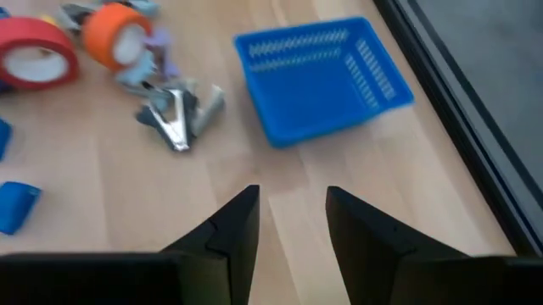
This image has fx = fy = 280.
Depth aside, aligning with the orange tape roll near (118, 38) needs a move of 148 mm left and 64 mm up.
The approach-axis offset between the TCP and the blue basket near (318, 76) is 242 mm.
For the fingertips to be even with the red tape roll near (34, 55), the arm must advance 152 mm.
The approach depth from the fingertips to the metal staple remover near (174, 114) is about 178 mm.
The distance between the lens and the orange tape roll near (118, 38) is 246 mm.
